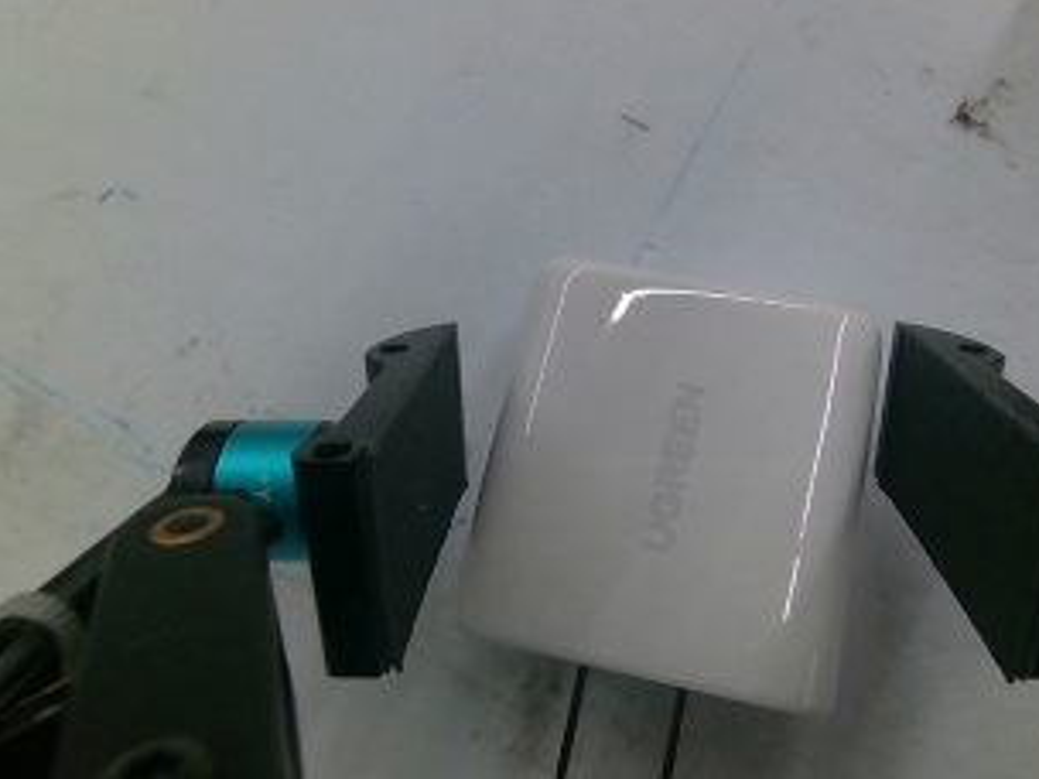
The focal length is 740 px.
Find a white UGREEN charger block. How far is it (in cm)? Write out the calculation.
Pixel: (654, 565)
Edges: (640, 676), (712, 290)
Apparent size = √((712 - 640)² + (676 - 290)²) = 393 px
Physical size ≈ 4.9 cm
Depth = focal length × physical size / apparent size = 740 × 4.9 / 393 = 9.2 cm
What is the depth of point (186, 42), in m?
0.144
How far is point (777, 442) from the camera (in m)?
0.093
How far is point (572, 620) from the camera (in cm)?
9.1
